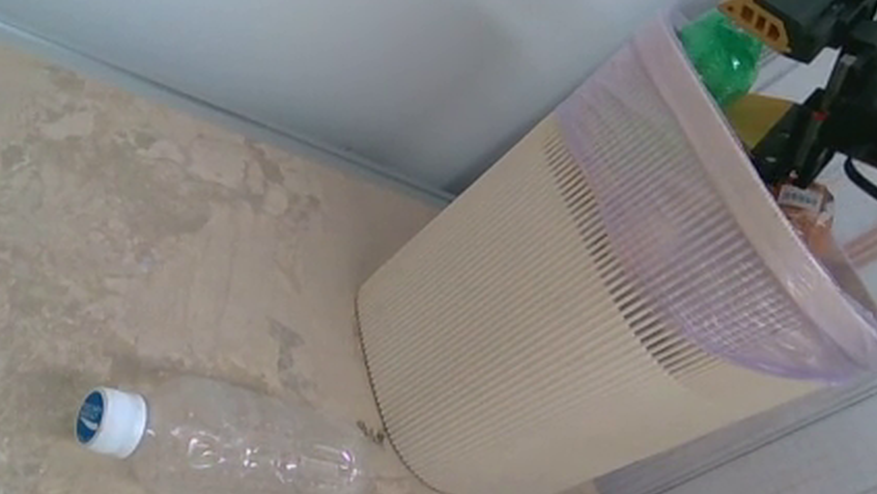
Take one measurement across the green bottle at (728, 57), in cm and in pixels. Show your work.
True size ≈ 5.8 cm
Opposite edges: (699, 16), (750, 87)
Size in the image = √((750 − 699)² + (87 − 16)²) = 87 px
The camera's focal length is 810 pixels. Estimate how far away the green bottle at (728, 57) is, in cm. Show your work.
Depth = focal length × true size / size in the image = 810 × 5.8 / 87 = 54.0 cm
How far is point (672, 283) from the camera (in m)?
0.45
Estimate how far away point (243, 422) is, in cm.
41.2
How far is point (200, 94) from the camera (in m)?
0.74
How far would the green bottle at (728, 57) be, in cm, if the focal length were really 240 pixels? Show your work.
Depth = focal length × true size / size in the image = 240 × 5.8 / 87 = 16.0 cm
